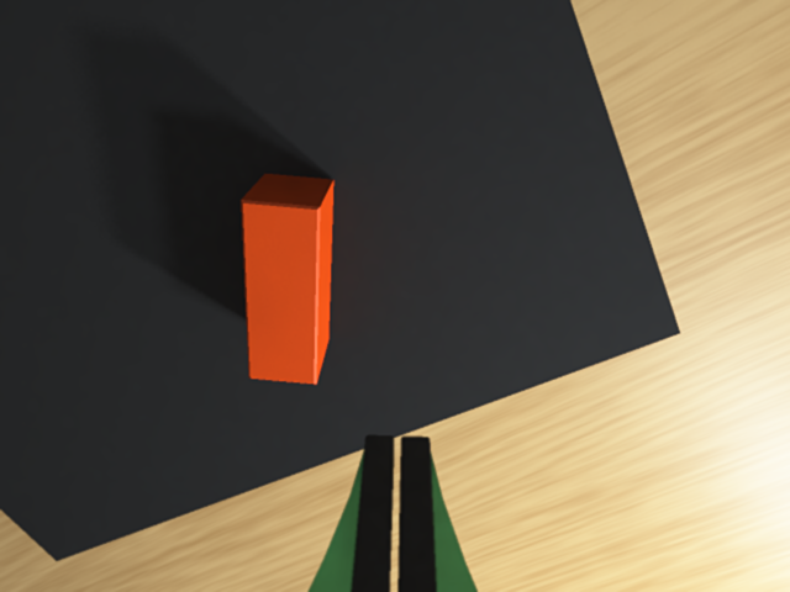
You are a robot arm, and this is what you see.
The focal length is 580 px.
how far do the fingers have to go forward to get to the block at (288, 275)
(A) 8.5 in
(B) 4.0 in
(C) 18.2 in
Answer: (B) 4.0 in
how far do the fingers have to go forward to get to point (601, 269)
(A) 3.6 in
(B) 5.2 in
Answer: (B) 5.2 in
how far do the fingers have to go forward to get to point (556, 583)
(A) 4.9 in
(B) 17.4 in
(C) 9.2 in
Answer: (A) 4.9 in
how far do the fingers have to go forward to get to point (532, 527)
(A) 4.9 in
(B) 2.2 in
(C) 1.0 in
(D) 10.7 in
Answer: (A) 4.9 in
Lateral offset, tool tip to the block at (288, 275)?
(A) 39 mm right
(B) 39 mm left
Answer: (B) 39 mm left
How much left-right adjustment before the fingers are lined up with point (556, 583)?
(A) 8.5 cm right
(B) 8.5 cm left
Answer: (A) 8.5 cm right
